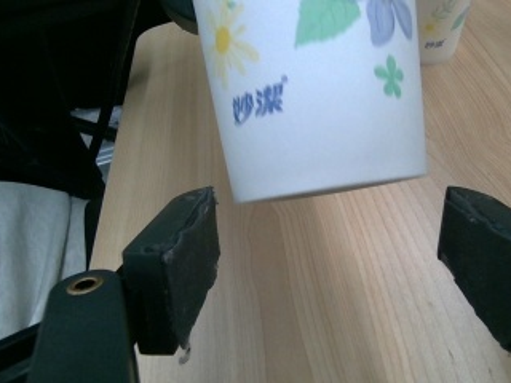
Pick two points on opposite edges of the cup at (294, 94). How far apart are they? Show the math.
Real span ≈ 5.1 cm
Edge pixels: (213, 102), (420, 84)
Apparent span = √((420 - 213)² + (102 - 84)²) = 208 px
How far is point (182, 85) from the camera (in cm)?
35.4
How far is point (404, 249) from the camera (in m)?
0.20
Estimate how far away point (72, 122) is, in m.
0.40
